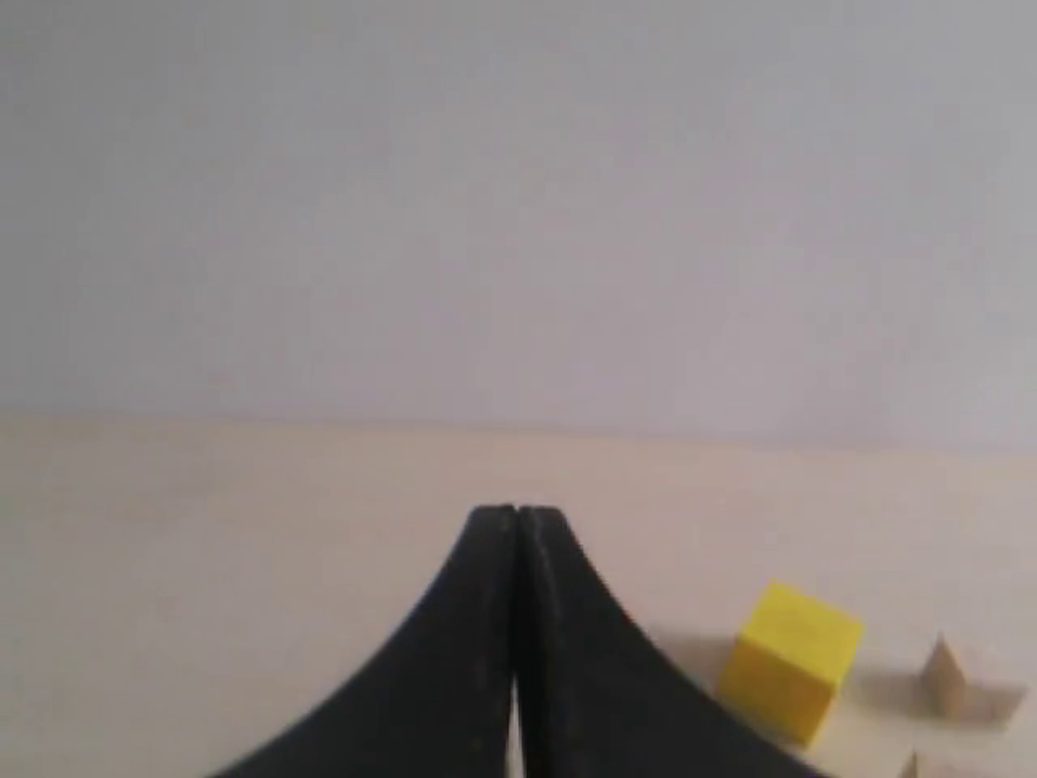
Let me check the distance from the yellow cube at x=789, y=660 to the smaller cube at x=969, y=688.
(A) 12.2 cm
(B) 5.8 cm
A
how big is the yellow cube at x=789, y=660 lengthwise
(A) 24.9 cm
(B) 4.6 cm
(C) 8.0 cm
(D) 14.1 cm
C
